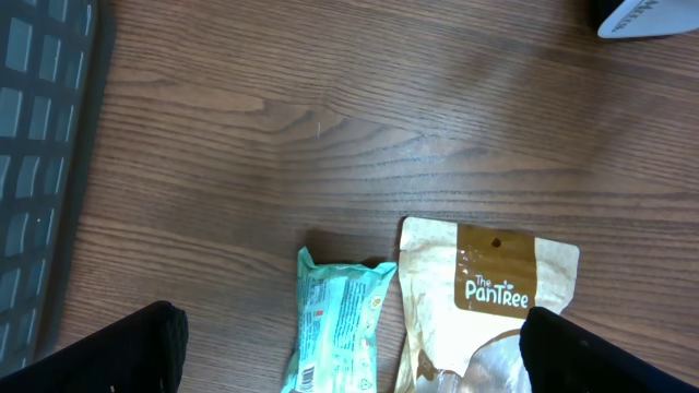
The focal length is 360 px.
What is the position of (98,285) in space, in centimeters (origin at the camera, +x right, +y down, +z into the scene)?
(-21.0, 7.3, 29.3)

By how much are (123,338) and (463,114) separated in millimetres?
276

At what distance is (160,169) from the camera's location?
28.8 centimetres

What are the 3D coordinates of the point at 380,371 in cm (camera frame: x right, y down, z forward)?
(2.5, 15.0, 30.4)

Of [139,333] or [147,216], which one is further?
[147,216]

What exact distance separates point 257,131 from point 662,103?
13.26 inches

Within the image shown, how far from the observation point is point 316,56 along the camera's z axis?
11.21 inches

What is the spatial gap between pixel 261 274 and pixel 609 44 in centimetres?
34.5

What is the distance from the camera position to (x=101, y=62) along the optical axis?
274mm

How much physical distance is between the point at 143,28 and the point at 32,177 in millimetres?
142

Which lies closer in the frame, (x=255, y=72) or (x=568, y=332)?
(x=568, y=332)

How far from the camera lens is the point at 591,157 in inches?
11.61

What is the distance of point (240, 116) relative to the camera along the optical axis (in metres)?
0.287

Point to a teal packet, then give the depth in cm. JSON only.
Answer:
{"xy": [332, 321], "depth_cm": 27.4}

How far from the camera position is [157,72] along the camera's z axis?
283 mm

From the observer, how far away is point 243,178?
0.290 metres

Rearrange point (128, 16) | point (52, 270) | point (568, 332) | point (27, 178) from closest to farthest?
point (568, 332)
point (27, 178)
point (52, 270)
point (128, 16)

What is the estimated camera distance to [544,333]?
8.5cm

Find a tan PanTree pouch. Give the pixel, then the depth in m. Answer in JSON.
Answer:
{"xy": [493, 289], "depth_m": 0.271}
